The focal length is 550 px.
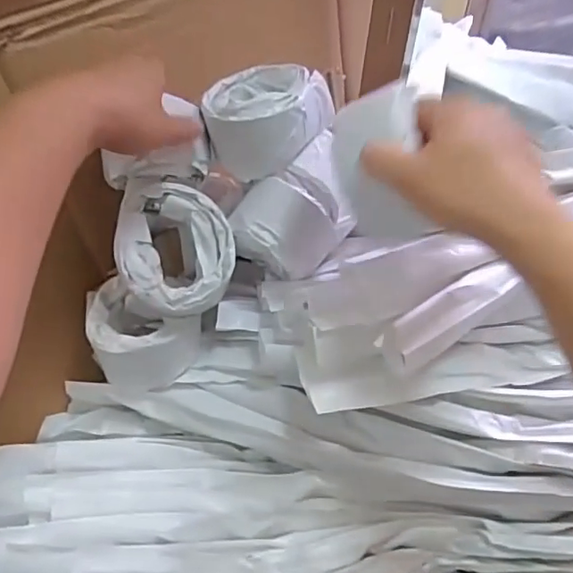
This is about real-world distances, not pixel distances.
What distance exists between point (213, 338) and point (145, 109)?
0.20 metres

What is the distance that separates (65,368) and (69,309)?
2.07 inches

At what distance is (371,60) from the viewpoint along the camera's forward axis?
684mm

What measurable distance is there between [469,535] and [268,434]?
0.16 m

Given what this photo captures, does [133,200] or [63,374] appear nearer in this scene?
[133,200]

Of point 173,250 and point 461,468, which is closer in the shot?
point 461,468

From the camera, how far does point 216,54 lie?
18.85 inches

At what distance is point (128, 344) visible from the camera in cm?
41.8

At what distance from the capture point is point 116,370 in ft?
1.49

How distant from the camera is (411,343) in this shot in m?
0.36

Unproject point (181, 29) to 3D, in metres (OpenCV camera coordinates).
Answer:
(-0.089, -0.218, 0.467)

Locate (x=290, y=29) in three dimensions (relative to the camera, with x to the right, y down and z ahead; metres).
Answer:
(0.004, -0.258, 0.553)

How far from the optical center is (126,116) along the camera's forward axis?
31.9 cm

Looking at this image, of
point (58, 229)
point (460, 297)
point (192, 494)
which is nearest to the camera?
point (460, 297)

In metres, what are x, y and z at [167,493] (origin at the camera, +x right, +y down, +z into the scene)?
(-0.091, 0.158, 0.422)

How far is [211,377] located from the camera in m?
0.45

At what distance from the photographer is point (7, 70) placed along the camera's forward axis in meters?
0.39

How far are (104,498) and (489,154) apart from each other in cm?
36.1

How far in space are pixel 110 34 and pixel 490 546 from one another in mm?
479

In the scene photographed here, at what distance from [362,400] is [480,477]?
0.10m

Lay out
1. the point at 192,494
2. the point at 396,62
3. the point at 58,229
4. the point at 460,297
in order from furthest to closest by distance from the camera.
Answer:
the point at 396,62
the point at 58,229
the point at 192,494
the point at 460,297

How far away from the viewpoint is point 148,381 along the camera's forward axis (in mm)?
446

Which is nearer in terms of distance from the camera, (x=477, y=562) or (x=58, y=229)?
(x=477, y=562)
